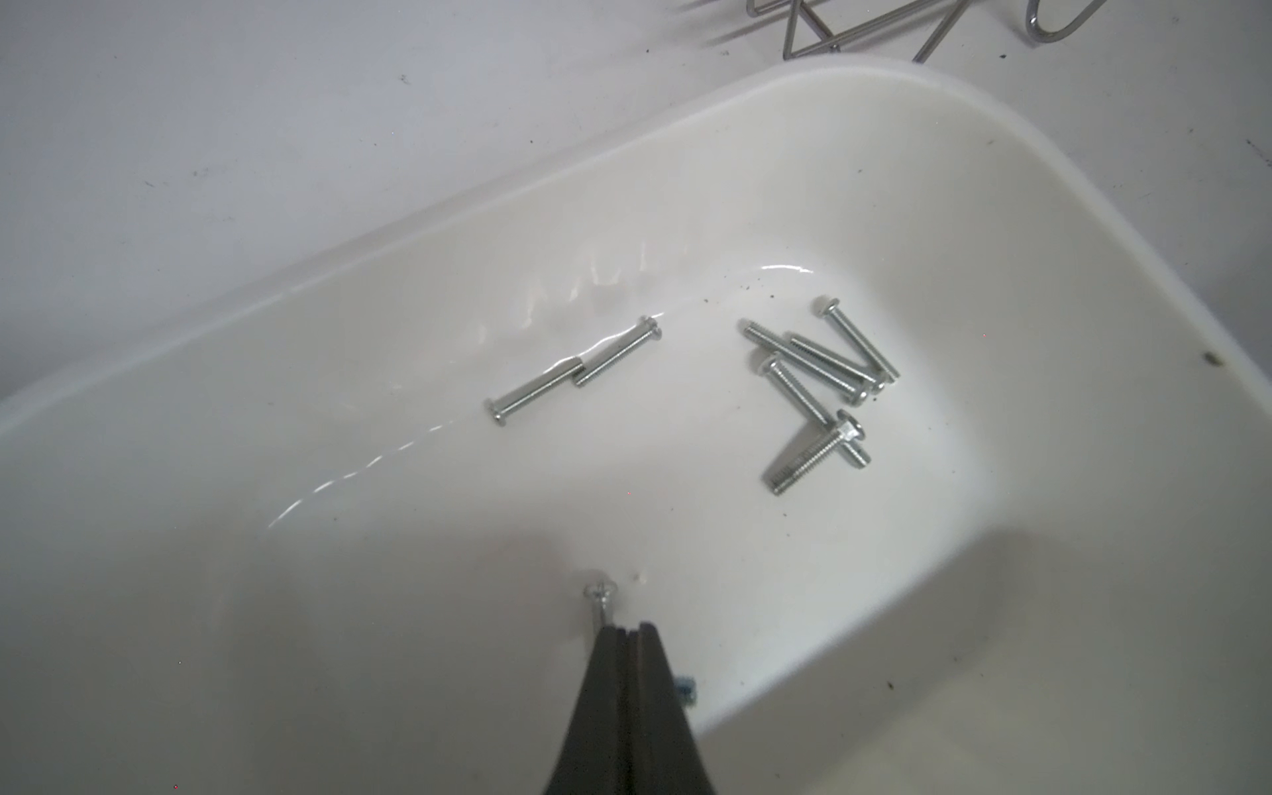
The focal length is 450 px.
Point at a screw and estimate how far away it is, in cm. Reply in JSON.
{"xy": [832, 313], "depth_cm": 15.9}
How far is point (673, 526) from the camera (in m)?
0.139
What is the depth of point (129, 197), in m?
0.184
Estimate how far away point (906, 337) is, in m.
0.152
